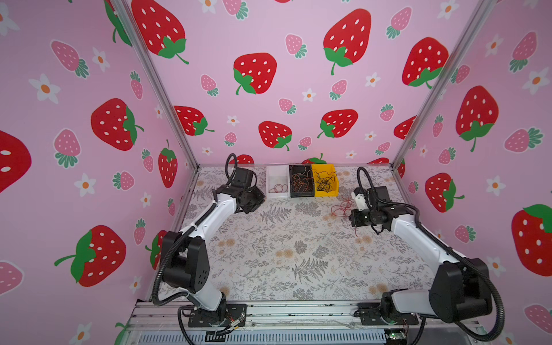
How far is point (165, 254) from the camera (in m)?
0.454
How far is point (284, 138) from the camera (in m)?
1.140
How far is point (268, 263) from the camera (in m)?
0.876
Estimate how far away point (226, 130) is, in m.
1.095
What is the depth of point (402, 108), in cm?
100.5
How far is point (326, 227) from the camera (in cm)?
98.4
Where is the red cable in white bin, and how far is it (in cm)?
(277, 188), 111.1 cm
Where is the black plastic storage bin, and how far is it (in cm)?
(301, 177), 113.7 cm
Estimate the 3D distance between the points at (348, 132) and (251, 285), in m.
0.869
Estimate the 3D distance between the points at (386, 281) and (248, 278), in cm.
55.0
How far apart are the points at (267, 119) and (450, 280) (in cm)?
92.2
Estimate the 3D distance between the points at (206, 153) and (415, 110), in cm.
111.7
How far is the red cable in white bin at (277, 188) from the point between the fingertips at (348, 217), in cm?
40.1
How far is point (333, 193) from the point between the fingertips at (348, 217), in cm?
20.2
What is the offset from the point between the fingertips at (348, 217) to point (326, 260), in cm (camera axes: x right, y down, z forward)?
-9.5, 18.1, 0.1
